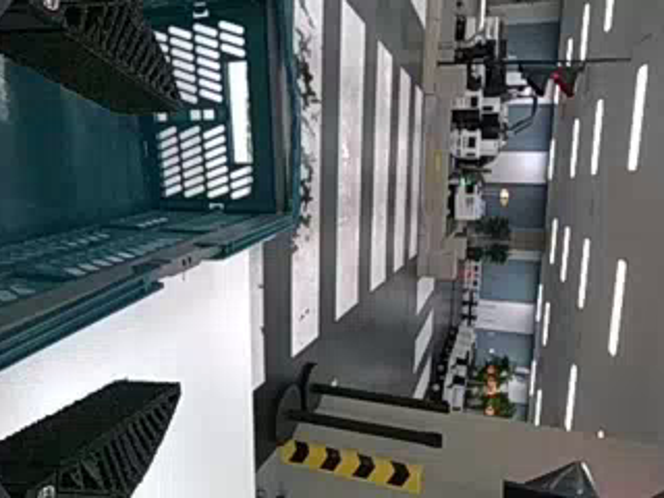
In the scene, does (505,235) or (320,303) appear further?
(505,235)

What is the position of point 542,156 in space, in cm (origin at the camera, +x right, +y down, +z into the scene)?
(614.0, -269.5, 1279.8)

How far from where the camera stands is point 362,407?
10.424ft

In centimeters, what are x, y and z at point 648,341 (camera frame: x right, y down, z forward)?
(329.2, 96.3, 451.0)

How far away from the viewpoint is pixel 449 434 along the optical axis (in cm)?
273.0

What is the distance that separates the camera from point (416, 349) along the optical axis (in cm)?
709.4

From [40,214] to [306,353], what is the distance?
8.481 ft

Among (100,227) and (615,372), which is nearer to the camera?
(100,227)

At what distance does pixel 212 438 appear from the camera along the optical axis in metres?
0.588

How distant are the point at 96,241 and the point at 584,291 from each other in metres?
8.535

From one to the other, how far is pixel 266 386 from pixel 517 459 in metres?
1.463

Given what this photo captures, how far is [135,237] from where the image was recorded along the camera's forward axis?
338 mm

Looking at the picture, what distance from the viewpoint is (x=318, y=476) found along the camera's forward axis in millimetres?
2504

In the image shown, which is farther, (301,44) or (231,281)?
(301,44)

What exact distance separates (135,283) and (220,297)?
13.78 inches

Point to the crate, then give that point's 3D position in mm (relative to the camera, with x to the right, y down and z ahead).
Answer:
[133, 297], at (-102, 25, 236)

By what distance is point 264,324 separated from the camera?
7.562 feet

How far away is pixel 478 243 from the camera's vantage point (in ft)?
44.848
